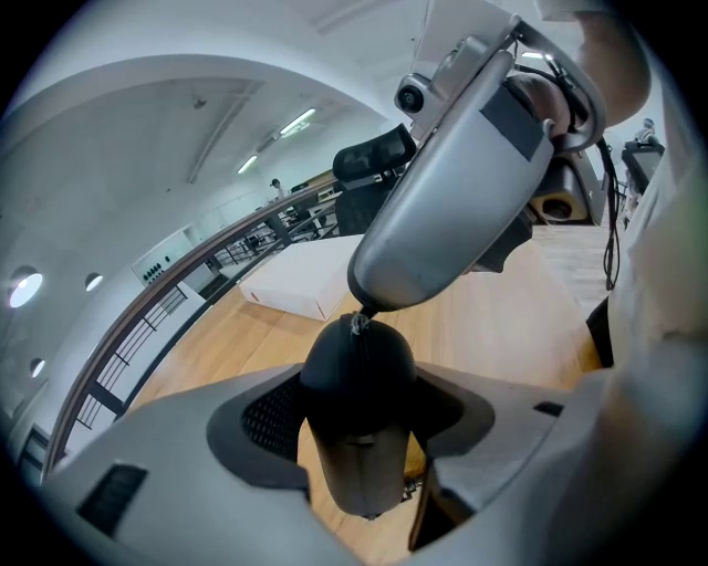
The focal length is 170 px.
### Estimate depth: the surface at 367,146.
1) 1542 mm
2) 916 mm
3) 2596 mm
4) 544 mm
4

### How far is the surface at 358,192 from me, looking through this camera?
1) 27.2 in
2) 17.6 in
1

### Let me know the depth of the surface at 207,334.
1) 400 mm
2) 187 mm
1

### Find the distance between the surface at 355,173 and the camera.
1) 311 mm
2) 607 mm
2

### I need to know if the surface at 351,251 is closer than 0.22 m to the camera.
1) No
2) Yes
1

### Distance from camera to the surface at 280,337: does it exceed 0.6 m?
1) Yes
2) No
2

